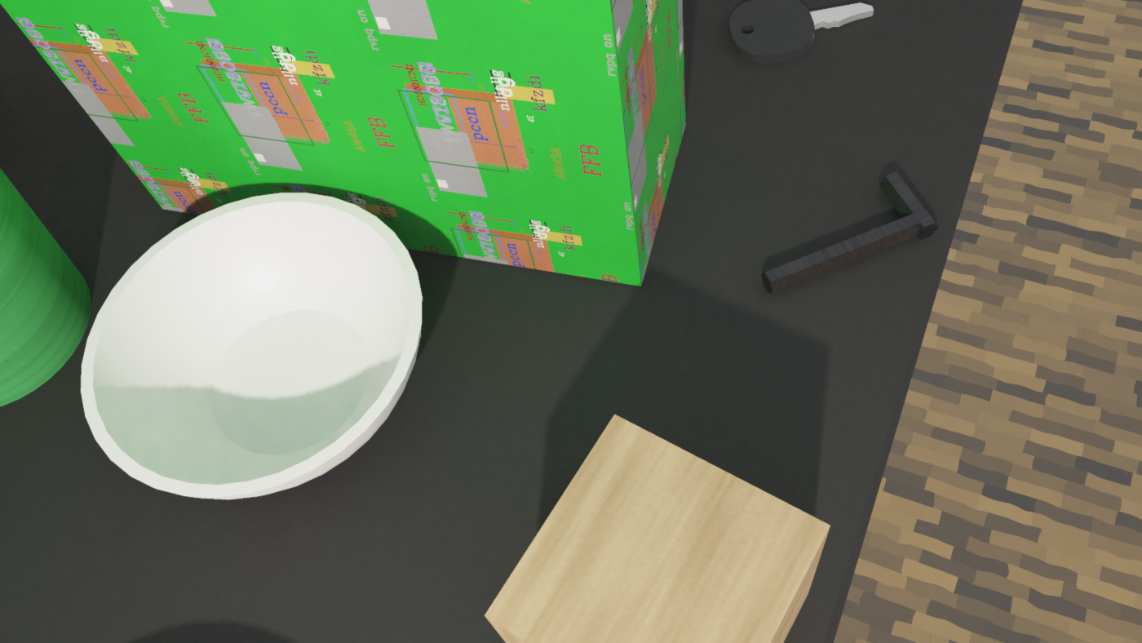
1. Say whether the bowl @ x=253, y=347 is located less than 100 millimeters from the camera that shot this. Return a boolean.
false
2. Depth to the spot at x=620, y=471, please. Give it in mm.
186
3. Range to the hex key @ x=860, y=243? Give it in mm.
254
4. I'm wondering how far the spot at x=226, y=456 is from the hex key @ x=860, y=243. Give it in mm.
173
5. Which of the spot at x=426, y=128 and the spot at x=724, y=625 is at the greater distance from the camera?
spot at x=426, y=128
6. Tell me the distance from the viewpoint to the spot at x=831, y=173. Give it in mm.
274
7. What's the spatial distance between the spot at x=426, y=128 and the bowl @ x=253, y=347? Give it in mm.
83
